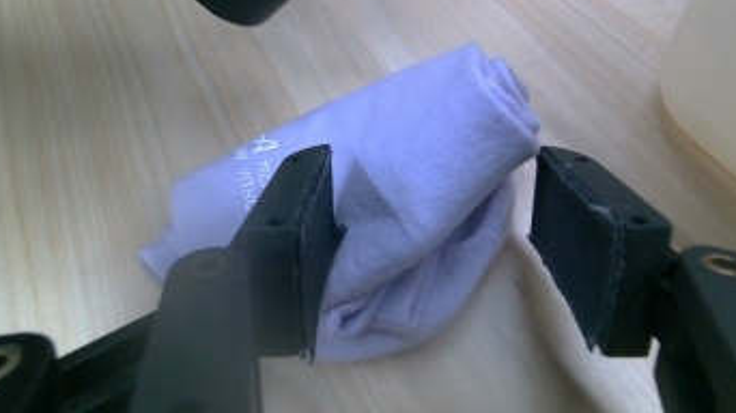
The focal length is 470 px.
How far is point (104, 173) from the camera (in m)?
0.153
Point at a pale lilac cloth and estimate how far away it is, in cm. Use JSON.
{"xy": [429, 134], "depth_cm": 9.0}
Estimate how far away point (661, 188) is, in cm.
12.6
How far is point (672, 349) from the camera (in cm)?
6.5
